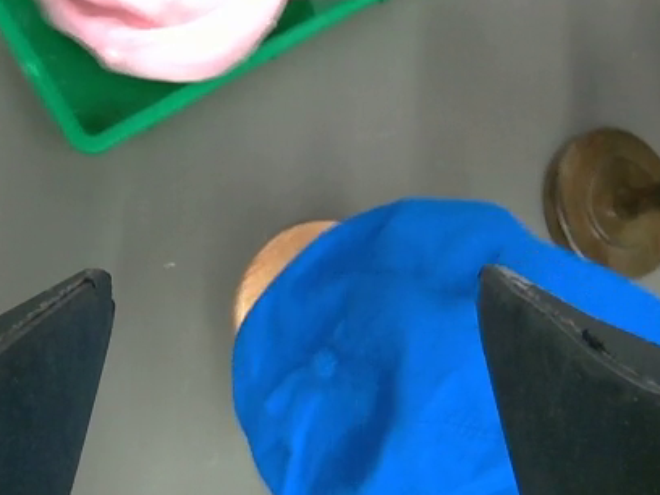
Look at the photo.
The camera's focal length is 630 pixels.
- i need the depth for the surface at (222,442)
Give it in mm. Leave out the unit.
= 507
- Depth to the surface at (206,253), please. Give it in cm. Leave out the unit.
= 51
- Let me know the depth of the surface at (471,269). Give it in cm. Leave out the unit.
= 33
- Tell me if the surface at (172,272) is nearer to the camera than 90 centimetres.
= yes
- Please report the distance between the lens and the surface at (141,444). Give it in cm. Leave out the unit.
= 48
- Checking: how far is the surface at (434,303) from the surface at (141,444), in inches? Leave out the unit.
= 11
